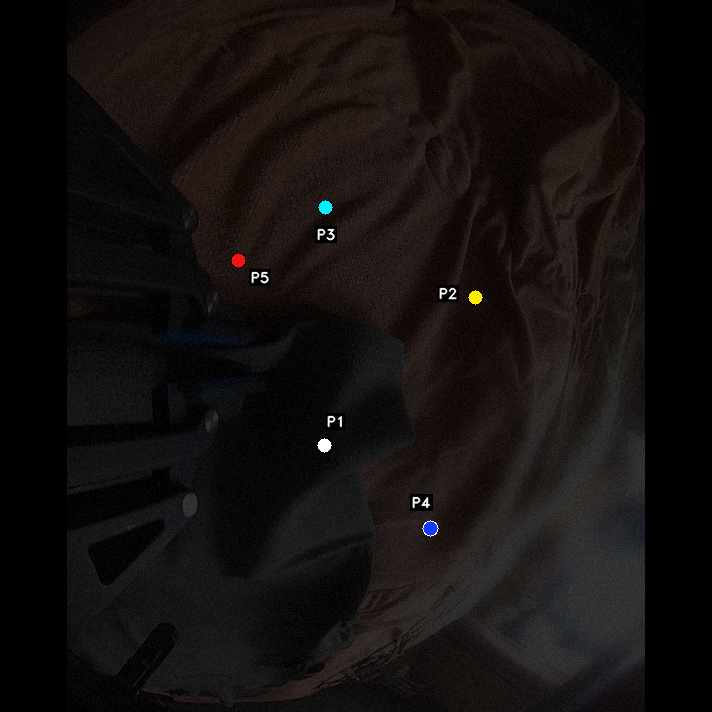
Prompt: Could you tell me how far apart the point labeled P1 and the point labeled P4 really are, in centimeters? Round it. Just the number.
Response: 19

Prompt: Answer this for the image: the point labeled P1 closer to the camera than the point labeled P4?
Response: yep

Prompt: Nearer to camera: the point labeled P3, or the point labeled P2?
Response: point labeled P3

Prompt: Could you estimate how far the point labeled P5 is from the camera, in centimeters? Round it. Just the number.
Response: 10

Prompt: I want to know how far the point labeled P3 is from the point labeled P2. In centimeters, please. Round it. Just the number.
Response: 13

